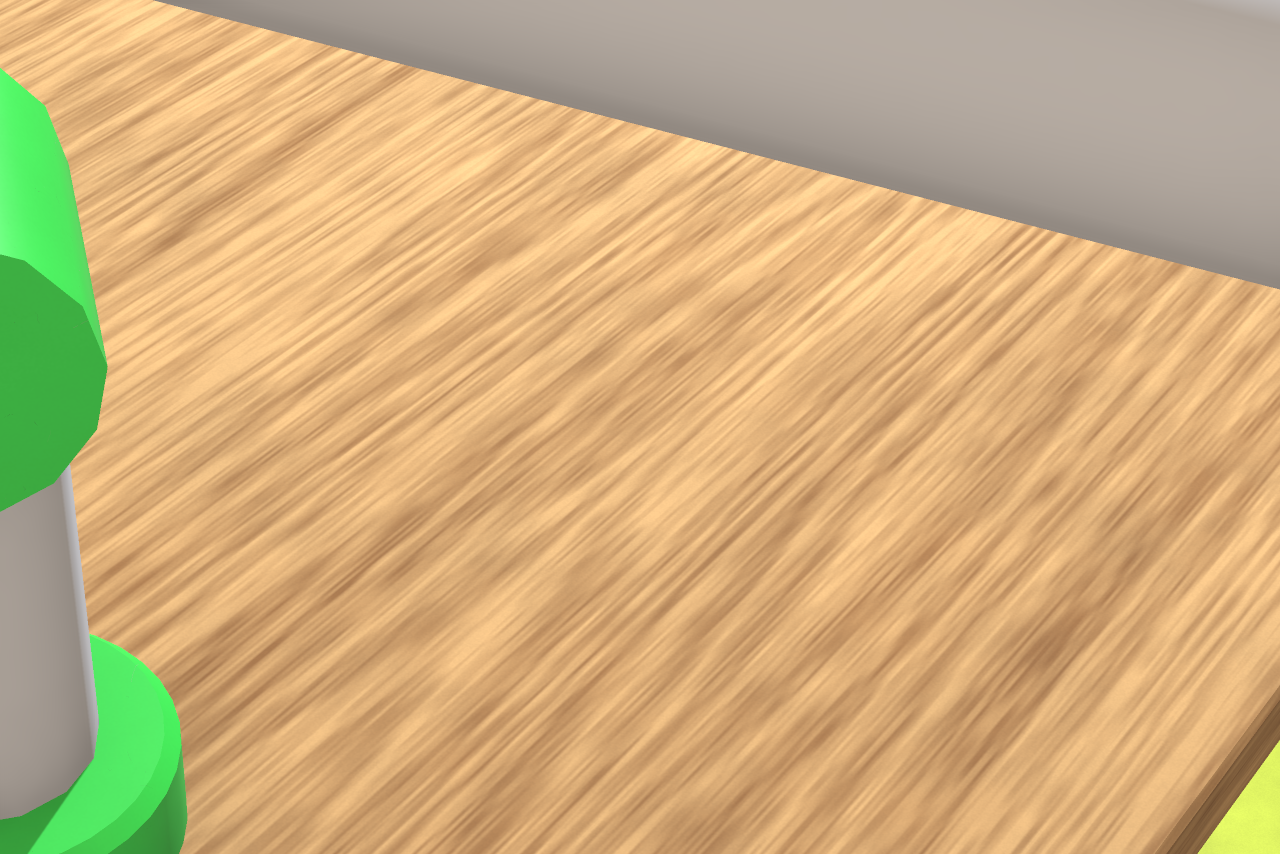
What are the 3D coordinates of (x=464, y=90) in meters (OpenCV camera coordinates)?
(-0.066, -0.127, 0.993)

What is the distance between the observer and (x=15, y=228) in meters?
0.543

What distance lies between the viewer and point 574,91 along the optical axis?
46.1 cm

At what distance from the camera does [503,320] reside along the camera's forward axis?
87.8 centimetres

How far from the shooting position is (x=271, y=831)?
0.693 m

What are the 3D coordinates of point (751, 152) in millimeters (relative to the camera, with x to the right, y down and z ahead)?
(20, -49, 467)

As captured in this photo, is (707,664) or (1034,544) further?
(1034,544)

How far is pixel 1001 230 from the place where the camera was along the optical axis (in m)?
0.934

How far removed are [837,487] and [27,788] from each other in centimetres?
28.2

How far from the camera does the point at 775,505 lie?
2.652ft

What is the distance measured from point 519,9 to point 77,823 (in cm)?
28.5

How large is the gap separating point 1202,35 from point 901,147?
5.3cm

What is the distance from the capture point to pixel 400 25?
0.457 metres

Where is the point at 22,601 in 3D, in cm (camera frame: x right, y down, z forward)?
(-14.3, 4.0, 61.0)

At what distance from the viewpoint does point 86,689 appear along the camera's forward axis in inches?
25.54

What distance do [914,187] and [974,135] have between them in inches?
0.82

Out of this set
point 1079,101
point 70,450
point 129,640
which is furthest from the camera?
point 129,640

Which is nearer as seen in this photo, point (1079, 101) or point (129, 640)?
point (1079, 101)

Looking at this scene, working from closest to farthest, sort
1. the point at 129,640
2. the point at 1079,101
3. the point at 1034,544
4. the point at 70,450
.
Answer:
the point at 1079,101 → the point at 70,450 → the point at 129,640 → the point at 1034,544

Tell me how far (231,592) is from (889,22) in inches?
15.06

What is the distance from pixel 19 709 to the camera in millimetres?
627

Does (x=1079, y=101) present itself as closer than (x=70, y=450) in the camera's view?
Yes

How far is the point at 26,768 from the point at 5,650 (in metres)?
0.040
